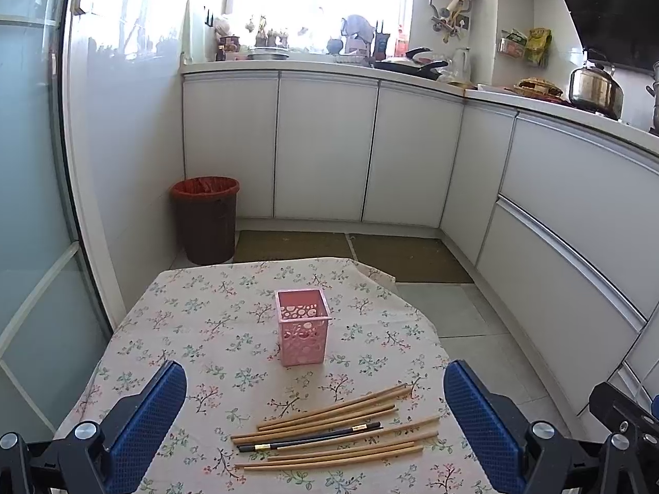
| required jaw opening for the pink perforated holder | 72mm |
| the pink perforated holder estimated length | 120mm |
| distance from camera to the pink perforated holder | 478mm |
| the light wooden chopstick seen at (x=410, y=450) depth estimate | 377mm |
